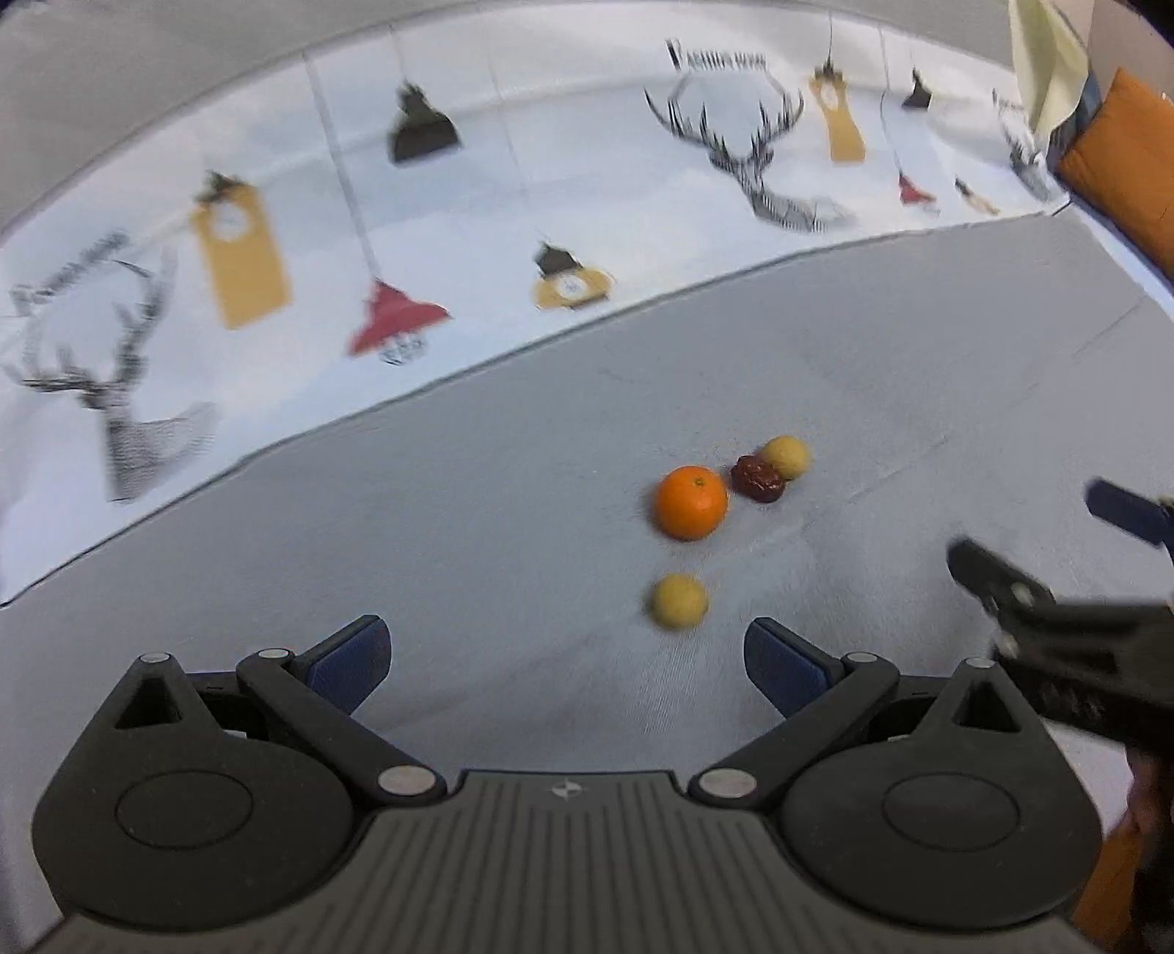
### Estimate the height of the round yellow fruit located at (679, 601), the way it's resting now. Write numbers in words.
Sixteen millimetres

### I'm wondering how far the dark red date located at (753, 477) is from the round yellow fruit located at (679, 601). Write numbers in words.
Eighty-six millimetres

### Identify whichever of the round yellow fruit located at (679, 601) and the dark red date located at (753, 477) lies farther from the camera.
The dark red date

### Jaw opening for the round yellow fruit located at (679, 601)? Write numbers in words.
Twenty-seven millimetres

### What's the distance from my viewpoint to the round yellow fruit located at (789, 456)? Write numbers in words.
Two hundred eighty-eight millimetres

